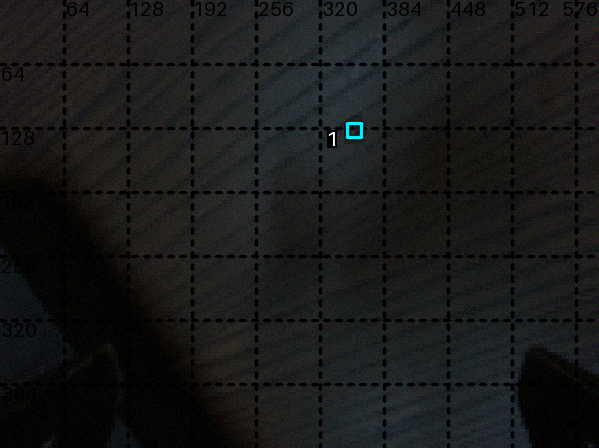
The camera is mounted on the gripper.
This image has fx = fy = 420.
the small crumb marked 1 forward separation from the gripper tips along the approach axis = 8.5 cm
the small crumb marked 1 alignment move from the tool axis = right: 1.3 cm; up: 3.5 cm
